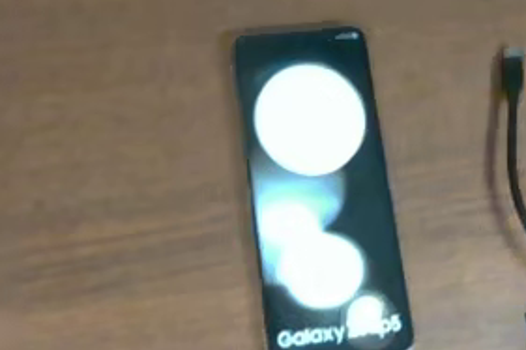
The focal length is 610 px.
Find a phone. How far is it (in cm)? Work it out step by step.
Location: (326, 240)
Edge pixels: (250, 204), (388, 185)
Size in pixels = sqrt((388 - 250)^2 + (204 - 185)^2) = 139 px
True size: about 6.9 cm
Distance from the camera = focal length * true size / size in pixels = 610 * 6.9 / 139 = 30.3 cm
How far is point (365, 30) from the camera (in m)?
0.330
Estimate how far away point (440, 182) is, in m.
0.314
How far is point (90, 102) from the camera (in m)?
0.307
